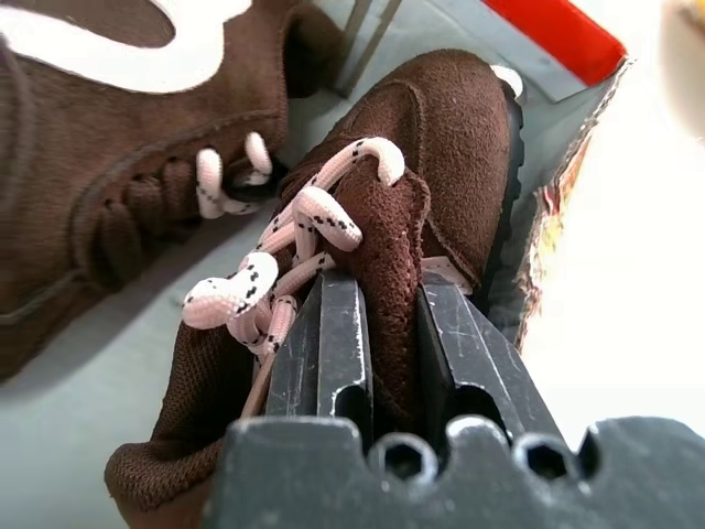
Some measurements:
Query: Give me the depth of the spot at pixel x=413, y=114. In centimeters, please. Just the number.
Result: 11
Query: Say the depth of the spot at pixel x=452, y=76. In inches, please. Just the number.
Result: 4
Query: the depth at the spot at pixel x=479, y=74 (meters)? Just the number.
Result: 0.11
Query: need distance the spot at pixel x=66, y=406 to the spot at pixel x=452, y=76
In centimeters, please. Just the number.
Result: 14
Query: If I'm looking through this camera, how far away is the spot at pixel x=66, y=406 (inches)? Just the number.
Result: 5
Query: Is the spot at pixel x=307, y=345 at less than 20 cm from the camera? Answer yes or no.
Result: yes
